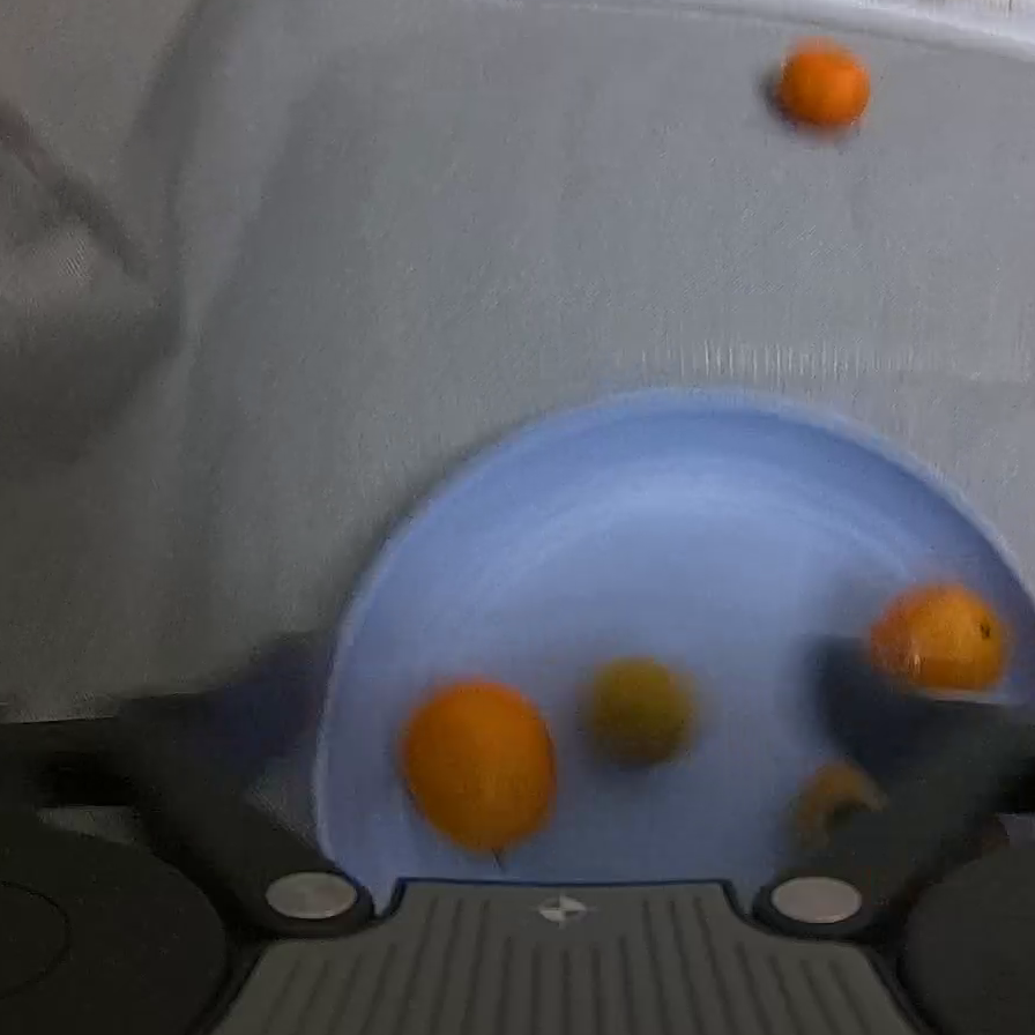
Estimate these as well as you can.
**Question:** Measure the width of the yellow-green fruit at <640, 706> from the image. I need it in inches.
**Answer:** About 1.1 inches.

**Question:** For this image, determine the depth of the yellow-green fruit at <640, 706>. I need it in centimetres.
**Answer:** About 20.1 centimetres.

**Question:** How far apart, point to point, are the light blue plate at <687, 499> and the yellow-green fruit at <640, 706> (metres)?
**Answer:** About 0.059 metres.

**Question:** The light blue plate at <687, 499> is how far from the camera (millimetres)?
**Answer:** About 232 millimetres.

